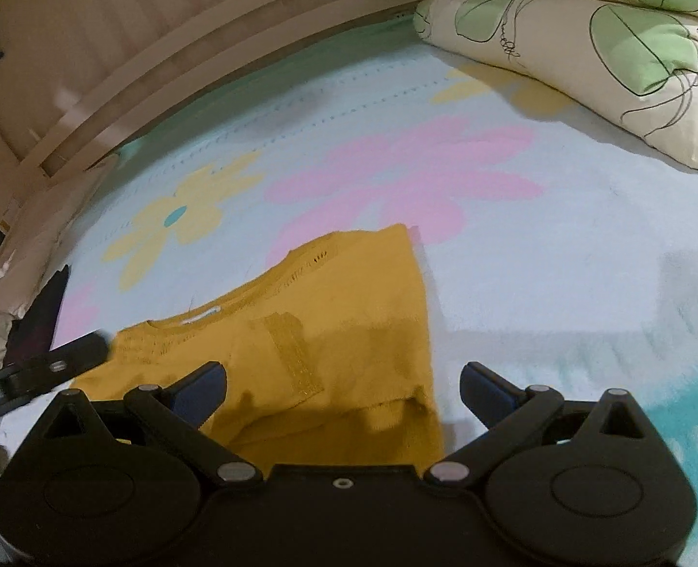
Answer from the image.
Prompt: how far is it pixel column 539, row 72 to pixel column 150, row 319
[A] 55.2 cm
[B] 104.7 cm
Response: A

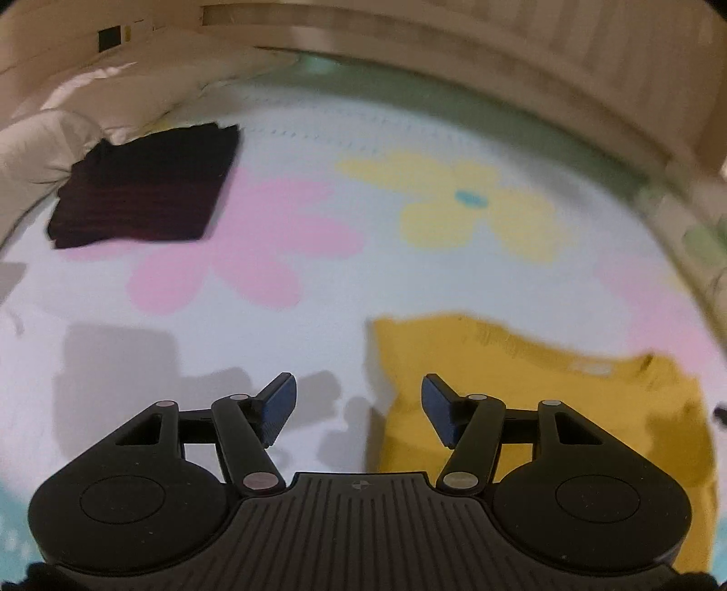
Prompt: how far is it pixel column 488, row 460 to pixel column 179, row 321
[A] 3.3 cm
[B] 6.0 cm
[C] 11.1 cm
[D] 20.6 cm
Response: D

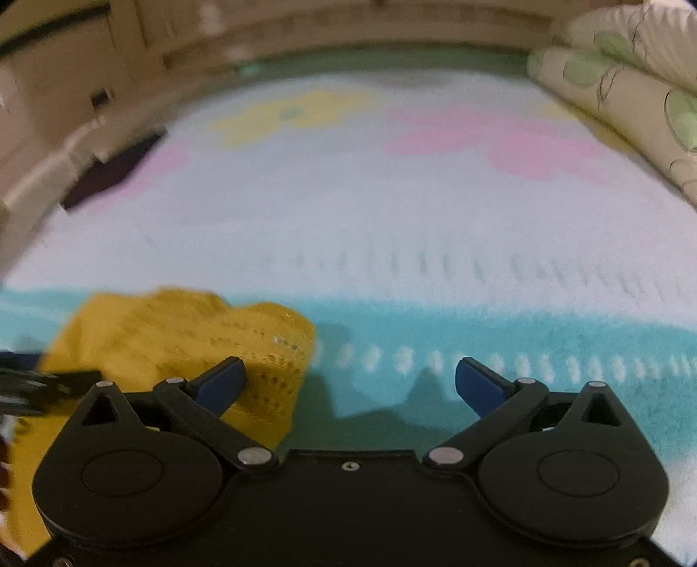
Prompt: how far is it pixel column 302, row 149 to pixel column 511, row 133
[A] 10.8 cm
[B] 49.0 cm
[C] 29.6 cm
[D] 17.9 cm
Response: C

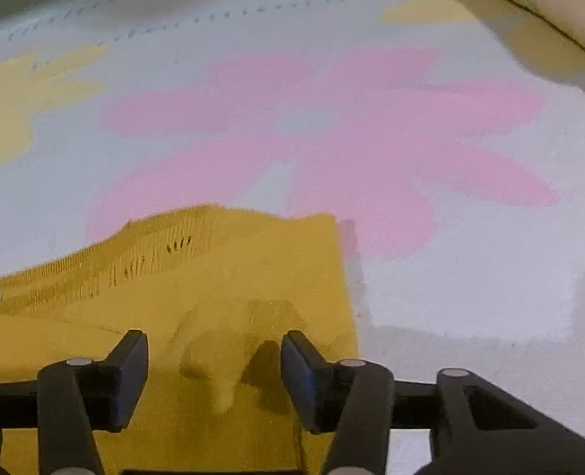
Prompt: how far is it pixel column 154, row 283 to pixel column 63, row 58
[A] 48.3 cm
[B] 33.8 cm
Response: B

